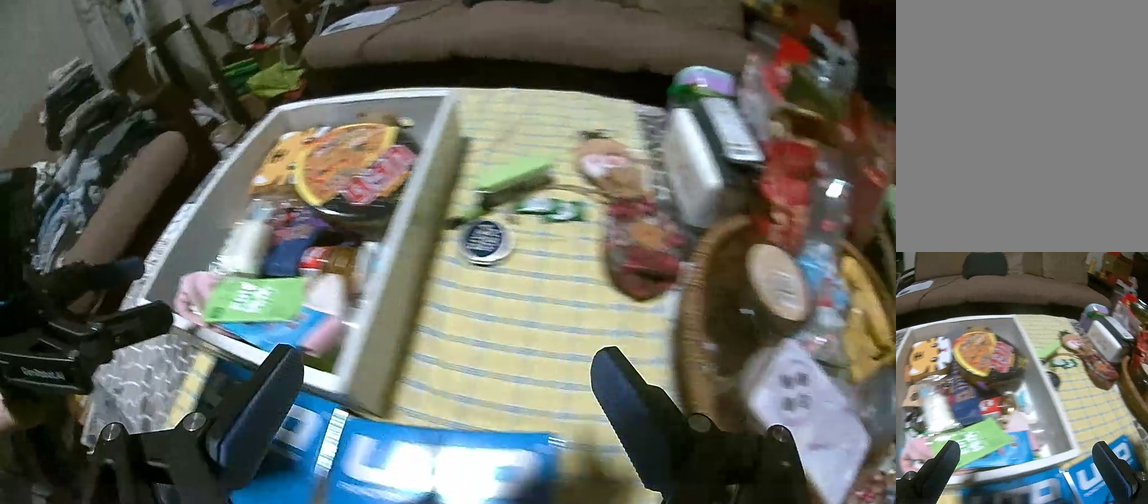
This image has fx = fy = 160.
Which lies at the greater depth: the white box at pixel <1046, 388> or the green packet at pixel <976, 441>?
The white box
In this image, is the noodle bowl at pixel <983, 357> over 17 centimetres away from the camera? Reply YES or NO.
YES
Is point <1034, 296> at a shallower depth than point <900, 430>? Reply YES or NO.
NO
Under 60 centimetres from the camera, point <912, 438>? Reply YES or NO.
YES
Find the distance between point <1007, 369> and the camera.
33.4 centimetres
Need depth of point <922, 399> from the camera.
28.6 centimetres
